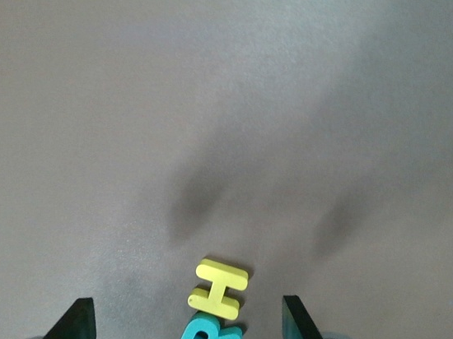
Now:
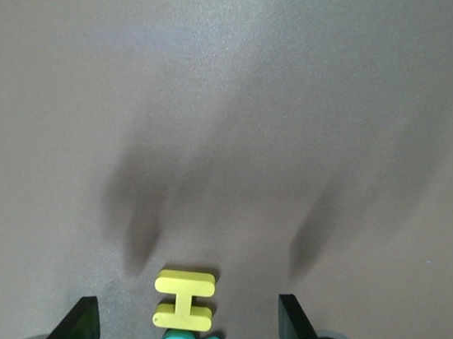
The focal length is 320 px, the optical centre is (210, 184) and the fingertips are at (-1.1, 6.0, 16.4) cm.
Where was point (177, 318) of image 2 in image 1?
[209, 302]
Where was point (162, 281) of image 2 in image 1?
[202, 268]
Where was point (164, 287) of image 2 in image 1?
[203, 274]
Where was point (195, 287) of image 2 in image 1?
[230, 279]
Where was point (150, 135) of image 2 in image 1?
[217, 141]
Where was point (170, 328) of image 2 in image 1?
[201, 311]
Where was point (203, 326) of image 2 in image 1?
[230, 315]
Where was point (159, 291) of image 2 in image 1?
[198, 276]
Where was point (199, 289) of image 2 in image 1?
[233, 281]
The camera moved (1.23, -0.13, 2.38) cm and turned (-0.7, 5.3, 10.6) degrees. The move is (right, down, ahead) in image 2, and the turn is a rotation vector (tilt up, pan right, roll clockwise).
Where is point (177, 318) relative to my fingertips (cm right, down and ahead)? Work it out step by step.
Same point in image 1: (209, 302)
Lens distortion: small
Without the rotation = (209, 302) rotated by (0.7, -5.3, -10.6) degrees = (201, 299)
Parallax in x = 201 - 177 = 24 px
Pixels from centre = 201 - 210 = -9 px
Depth = (focal length × move right - pixels from centre × move ahead) / parallax = (320 × 1.23 - (-9) × 2.38) / 24 = (393.6 - (-21.42)) / 24 = 415.02 / 24 = 17.3 cm
Right of the camera = (x - centre x) × depth / focal length = (177 - 210) × 17.3 / 320 = -1.8 cm
Down from the camera = (y - centre y) × depth / focal length = (318 - 184) × 17.3 / 320 = 7.2 cm
Offset = (right, down, depth) - fingertips = (-1.8, 7.2, 17.3) - (-1.1, 6.0, 16.4) = (-0.7, 1.2, 0.9) cm
Would closing now pinch that exact spot? maybe
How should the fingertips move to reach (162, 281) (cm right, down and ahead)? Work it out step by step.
Same point in image 1: (202, 268)
Lens distortion: small
Without the rotation = (202, 268) rotated by (0.7, -5.3, -10.6) degrees = (188, 267)
Parallax in x = 188 - 162 = 26 px
Pixels from centre = 188 - 210 = -22 px
Depth = (focal length × move right - pixels from centre × move ahead) / parallax = (320 × 1.23 - (-22) × 2.38) / 26 = (393.6 - (-52.36)) / 26 = 445.96 / 26 = 17.2 cm
Right of the camera = (x - centre x) × depth / focal length = (162 - 210) × 17.2 / 320 = -2.6 cm
Down from the camera = (y - centre y) × depth / focal length = (281 - 184) × 17.2 / 320 = 5.2 cm
Offset = (right, down, depth) - fingertips = (-2.6, 5.2, 17.2) - (-1.1, 6.0, 16.4) = (-1.5, -0.8, 0.8) cm
Would closing now pinch that exact spot? maybe
